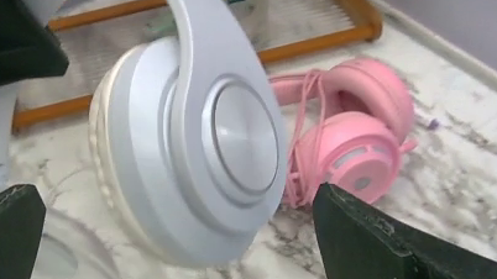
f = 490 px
(1) Which is nearer the gripper, the white headphones at [191, 141] or the pink headphones at [352, 151]?
Solution: The white headphones
